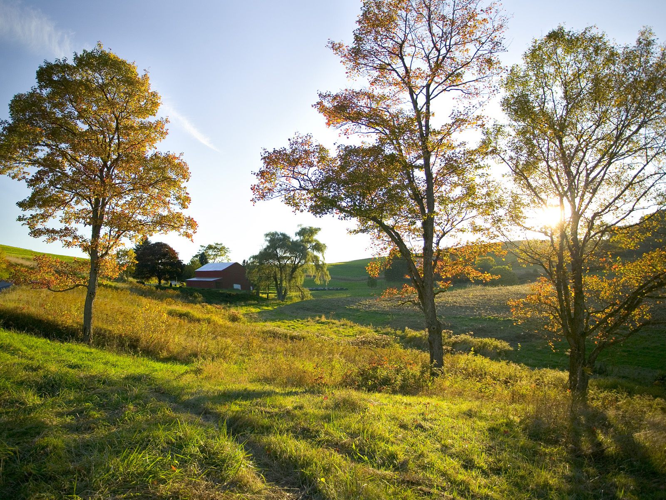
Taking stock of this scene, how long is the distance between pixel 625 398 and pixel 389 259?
27.8 feet

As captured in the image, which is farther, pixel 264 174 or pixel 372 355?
pixel 372 355

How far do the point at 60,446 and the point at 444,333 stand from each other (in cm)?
2390

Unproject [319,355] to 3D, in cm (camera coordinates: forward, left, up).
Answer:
(1400, 57, -429)

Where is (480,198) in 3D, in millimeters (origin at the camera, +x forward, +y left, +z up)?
(12016, -5139, 1795)

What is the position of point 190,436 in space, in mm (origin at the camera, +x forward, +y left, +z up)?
(4238, 1761, -2295)

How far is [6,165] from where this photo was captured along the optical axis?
10023 mm

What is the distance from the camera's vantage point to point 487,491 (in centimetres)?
388

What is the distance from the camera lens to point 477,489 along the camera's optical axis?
388 centimetres

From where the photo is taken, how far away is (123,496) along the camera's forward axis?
3.16 meters

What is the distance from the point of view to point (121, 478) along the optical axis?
3.36 meters

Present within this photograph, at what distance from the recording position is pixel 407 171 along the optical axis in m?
11.8

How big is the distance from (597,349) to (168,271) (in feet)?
178

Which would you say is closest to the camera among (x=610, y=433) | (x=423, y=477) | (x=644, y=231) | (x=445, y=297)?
(x=423, y=477)

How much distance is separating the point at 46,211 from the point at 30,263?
1206 inches

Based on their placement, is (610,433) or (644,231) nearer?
(610,433)

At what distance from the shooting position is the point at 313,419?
5.38 metres

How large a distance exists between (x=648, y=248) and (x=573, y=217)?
4219 millimetres

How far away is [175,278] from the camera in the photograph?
5794 centimetres

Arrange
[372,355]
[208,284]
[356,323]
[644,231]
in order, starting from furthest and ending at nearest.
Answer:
1. [208,284]
2. [356,323]
3. [372,355]
4. [644,231]

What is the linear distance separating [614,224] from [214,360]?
45.1 ft

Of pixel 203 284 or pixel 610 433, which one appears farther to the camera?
pixel 203 284

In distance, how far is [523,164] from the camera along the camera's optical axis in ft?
40.6
